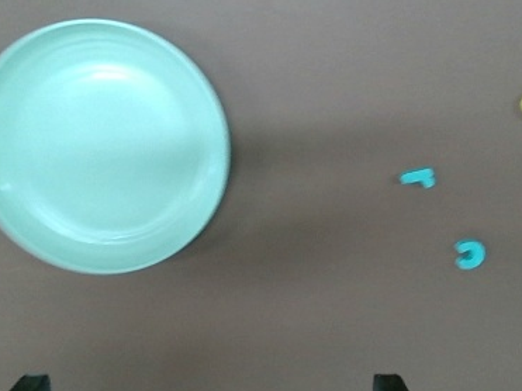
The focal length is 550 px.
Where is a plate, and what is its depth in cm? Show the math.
Pixel: (97, 139)
Opposite edges: (97, 20), (97, 273)
Apparent size = 273 - 20 = 253 px
True size ~ 19.8 cm
Depth = focal length * true size / apparent size = 550 * 19.8 / 253 = 43.0 cm
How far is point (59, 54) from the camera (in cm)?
41.3
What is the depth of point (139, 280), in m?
0.468
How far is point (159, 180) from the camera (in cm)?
44.1
